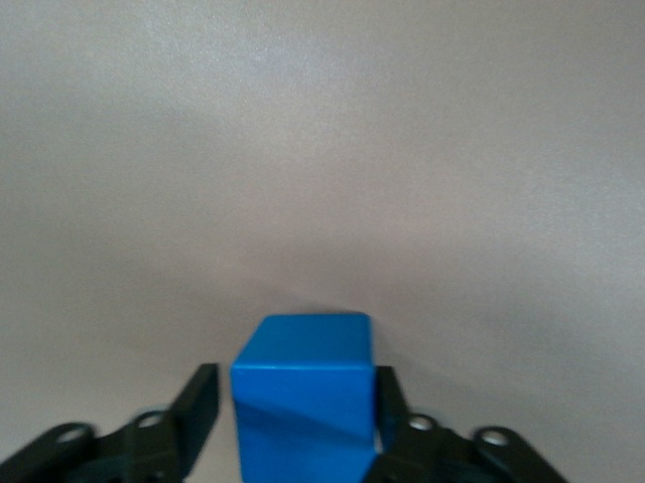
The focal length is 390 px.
**Question:** what depth is the blue block at pixel (302, 387) at
Report lengths in centimetres. Use a full sentence.
**Answer:** The distance between the lens and the blue block at pixel (302, 387) is 13cm.

**Question:** the depth at point (582, 395)? Report lengths in centimetres. Tell me briefly.
**Answer:** The image puts point (582, 395) at a depth of 17cm.

**Question:** What is the Euclidean distance between the blue block at pixel (302, 387) and point (596, 36)? Report lengths in centimetres. Use a full sentence.
**Answer:** The Euclidean distance from the blue block at pixel (302, 387) to point (596, 36) measures 17cm.

